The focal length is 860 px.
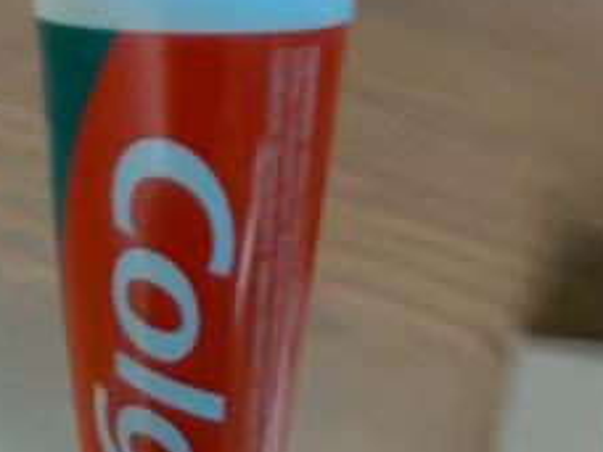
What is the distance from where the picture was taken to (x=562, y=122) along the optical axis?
40.4cm

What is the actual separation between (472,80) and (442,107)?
17 millimetres

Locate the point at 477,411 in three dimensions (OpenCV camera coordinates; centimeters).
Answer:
(7.4, 8.1, 38.5)

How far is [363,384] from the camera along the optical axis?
0.375 m

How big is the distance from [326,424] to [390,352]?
0.135 ft

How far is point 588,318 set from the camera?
400mm

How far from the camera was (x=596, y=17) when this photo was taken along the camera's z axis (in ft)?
1.348

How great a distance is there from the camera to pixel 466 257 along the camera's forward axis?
0.390 meters

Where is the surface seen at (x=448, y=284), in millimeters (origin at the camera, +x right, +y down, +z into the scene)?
(61, 26, 387)

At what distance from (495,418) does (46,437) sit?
19.4cm

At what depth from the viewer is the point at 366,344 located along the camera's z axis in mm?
377

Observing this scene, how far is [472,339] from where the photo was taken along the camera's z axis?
0.387 meters

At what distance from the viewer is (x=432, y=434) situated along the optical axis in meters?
0.380

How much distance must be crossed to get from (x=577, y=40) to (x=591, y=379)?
16.0cm

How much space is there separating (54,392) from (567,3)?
280mm

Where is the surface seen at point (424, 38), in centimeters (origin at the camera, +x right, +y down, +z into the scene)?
(5.1, -8.0, 39.3)

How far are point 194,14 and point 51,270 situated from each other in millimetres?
315

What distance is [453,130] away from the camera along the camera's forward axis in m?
0.393
